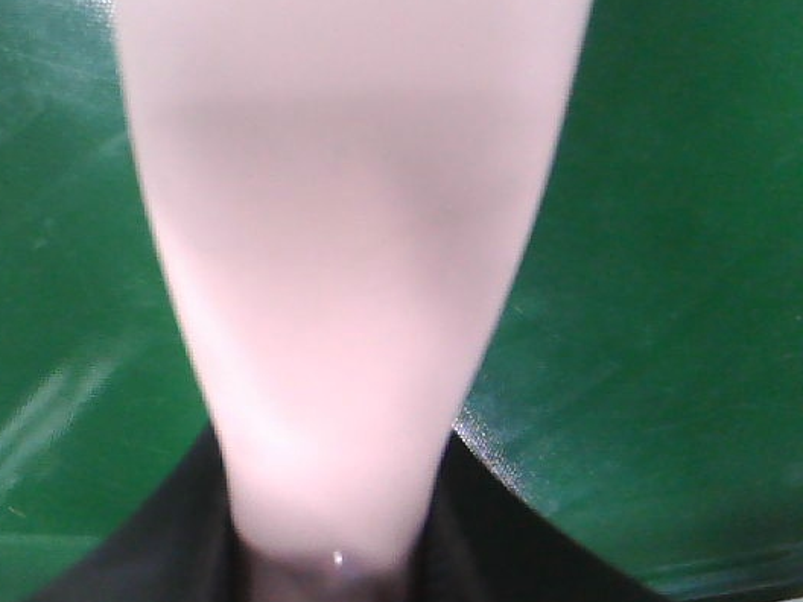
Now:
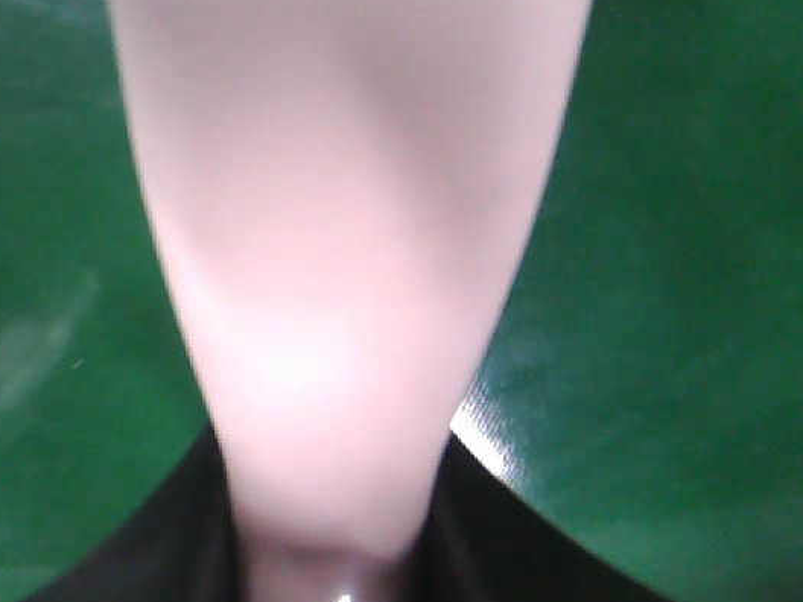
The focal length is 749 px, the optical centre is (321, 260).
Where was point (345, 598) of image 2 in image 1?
moved
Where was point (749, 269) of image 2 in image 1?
[694, 240]
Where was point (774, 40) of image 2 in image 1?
[699, 64]
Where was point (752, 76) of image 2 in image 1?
[684, 91]
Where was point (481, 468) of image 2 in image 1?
on the gripper
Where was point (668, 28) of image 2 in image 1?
[621, 55]
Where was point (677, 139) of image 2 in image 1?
[633, 137]
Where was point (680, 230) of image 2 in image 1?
[640, 208]
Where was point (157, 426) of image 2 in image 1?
hidden
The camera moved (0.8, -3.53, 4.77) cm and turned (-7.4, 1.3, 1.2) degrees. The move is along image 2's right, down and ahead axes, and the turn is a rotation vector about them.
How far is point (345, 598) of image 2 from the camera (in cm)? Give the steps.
In image 1: it moved, so can't triangulate
Depth ≈ 9.0 cm
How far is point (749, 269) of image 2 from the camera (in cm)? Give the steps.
In image 1: (694, 240)
Lens distortion: small
With the camera's turn undone = (694, 240) rotated by (7.4, -1.3, -1.2) degrees = (676, 135)
Parallax in y = 135 − 269 = -134 px
Pixels from centre = 135 − 260 = -125 px
Depth = (focal length × move down − pixels from centre × move ahead) / parallax = (749 × (-3.53) − (-125) × 4.77) / (-134) = (-2643.97 − (-596.25)) / (-134) = -2047.72 / (-134) = 15.3 cm
